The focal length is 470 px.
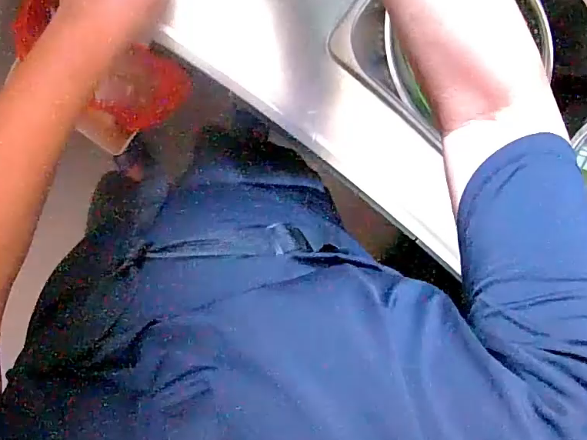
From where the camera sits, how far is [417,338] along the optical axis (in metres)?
0.235

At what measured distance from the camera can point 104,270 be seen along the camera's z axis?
0.296 m

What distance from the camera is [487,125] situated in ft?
0.928

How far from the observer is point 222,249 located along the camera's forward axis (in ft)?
1.018

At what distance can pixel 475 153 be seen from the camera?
0.291 meters

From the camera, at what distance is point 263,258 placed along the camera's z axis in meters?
0.307

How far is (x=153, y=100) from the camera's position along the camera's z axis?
63.7cm
